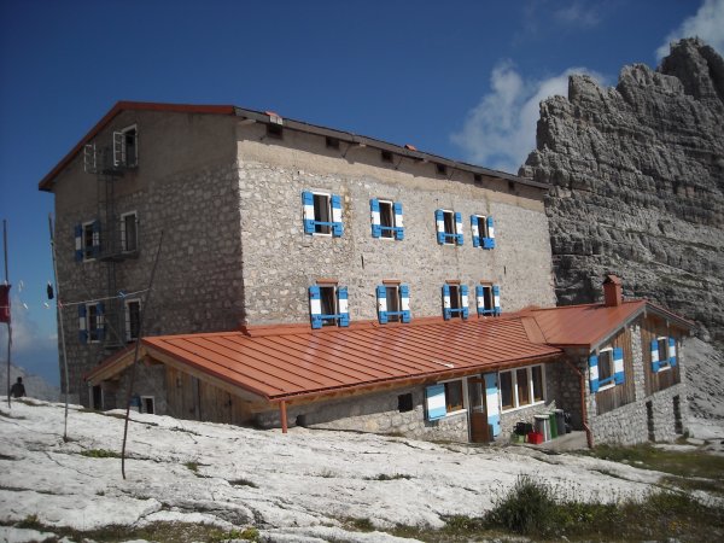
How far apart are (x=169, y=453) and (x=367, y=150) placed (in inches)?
607

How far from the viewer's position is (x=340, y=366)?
15.8m

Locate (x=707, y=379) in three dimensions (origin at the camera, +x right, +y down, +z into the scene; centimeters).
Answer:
(2058, 643, 3622)

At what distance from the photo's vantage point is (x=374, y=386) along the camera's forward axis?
50.1ft

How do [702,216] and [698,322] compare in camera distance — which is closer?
[698,322]

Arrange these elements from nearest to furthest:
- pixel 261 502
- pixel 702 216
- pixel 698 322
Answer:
1. pixel 261 502
2. pixel 698 322
3. pixel 702 216

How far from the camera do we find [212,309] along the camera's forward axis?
61.9 ft

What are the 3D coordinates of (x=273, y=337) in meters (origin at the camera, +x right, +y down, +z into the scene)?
(-2.64, 1.96, 18.14)

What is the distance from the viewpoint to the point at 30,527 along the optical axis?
6.42 meters

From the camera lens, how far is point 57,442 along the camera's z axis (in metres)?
9.59

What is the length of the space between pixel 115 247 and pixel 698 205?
150 feet

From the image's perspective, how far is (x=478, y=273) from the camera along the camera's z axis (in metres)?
27.5

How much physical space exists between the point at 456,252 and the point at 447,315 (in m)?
2.91

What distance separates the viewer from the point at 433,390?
685 inches

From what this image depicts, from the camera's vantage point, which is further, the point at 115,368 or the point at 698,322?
the point at 698,322

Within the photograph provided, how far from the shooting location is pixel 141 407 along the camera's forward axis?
1623 cm

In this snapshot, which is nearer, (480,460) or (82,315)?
(480,460)

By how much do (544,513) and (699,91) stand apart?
5619 cm

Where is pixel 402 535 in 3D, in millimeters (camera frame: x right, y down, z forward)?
(510, 3327, 7676)

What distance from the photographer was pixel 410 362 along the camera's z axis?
1736cm

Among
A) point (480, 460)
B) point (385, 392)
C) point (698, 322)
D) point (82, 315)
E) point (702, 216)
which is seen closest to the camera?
point (480, 460)

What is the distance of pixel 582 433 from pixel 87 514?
18.6 m

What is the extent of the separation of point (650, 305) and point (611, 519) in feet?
59.2
